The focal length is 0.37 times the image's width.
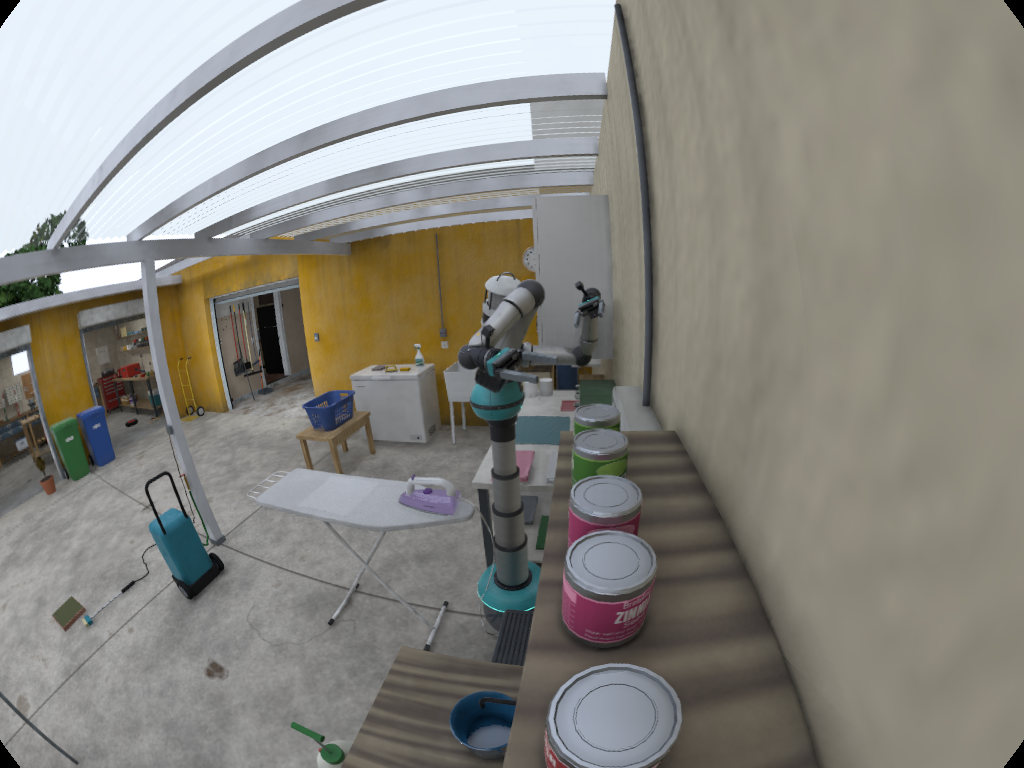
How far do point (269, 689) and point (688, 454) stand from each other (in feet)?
7.31

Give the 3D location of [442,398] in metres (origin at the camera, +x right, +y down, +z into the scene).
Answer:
(-0.879, 0.183, 4.701)

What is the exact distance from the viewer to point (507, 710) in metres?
0.60

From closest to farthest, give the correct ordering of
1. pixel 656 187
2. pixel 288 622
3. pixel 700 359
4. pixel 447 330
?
pixel 700 359 → pixel 656 187 → pixel 288 622 → pixel 447 330

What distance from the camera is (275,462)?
3779mm

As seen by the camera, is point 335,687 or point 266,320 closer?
point 335,687

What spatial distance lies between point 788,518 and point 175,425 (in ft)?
10.59

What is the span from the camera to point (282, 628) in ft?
5.32

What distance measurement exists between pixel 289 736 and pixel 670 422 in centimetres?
206.9

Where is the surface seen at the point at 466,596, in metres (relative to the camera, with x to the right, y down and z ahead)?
(-0.276, 1.291, 2.024)

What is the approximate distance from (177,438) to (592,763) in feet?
10.39

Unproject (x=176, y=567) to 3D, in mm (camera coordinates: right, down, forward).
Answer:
(-2279, 1247, 1606)

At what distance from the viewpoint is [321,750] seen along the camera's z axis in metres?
0.73

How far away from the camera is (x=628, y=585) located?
19.1 centimetres

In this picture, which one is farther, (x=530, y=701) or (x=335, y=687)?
(x=335, y=687)

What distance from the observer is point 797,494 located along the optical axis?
0.19 metres

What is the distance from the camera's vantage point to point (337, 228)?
11.247 feet

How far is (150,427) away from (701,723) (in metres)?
8.60

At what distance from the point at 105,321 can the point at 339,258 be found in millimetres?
4498

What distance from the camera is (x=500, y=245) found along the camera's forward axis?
13.295ft

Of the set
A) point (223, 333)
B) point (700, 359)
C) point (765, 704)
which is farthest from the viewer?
point (223, 333)

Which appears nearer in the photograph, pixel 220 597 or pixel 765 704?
pixel 765 704

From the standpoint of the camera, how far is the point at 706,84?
264 millimetres
